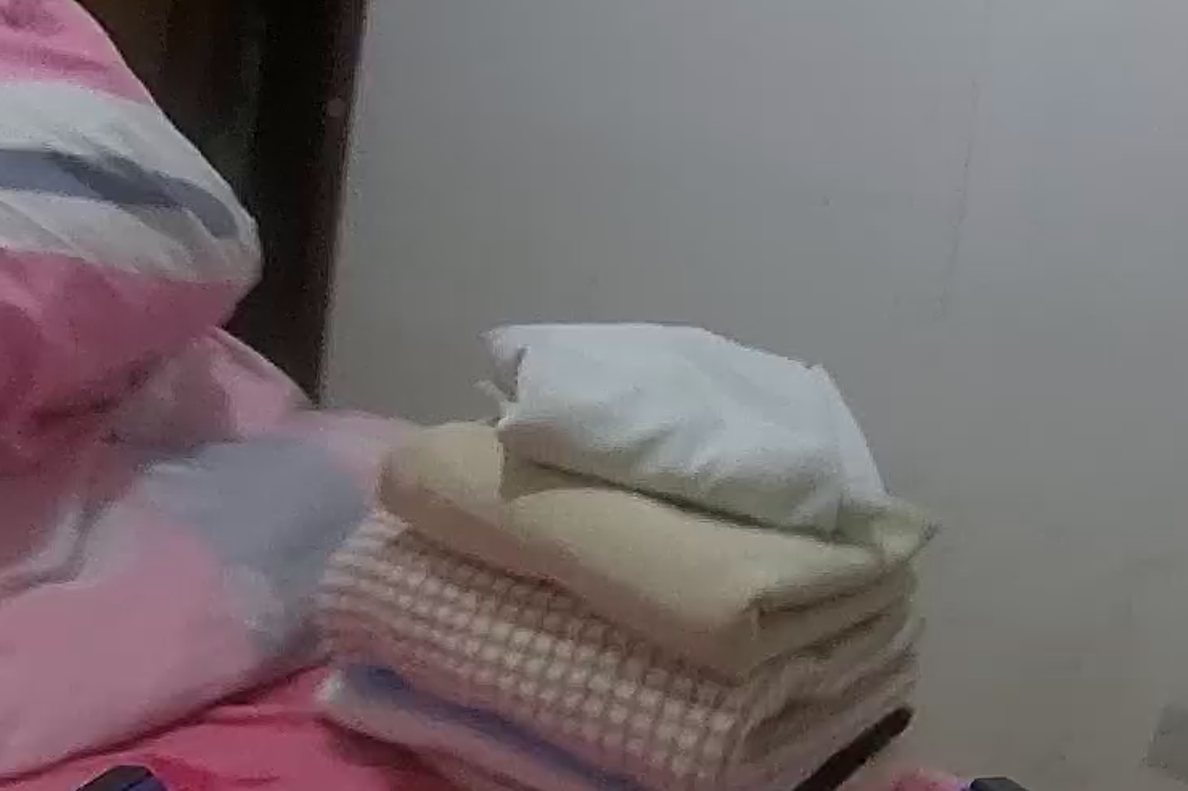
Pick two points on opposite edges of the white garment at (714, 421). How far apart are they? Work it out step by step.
Physical span ≈ 20.5 cm
Edges: (493, 361), (875, 466)
Apparent span = √((875 − 493)² + (466 − 361)²) = 396 px
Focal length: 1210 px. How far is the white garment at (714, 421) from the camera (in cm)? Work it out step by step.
Distance from the camera = focal length × physical span ÷ apparent span = 1210 × 20.5 ÷ 396 = 62.6 cm
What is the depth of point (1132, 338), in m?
1.27
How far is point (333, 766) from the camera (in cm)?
69.9
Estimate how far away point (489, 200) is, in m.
1.94
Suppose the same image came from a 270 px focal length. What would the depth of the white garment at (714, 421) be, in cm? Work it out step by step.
Distance from the camera = focal length × physical span ÷ apparent span = 270 × 20.5 ÷ 396 = 14.0 cm
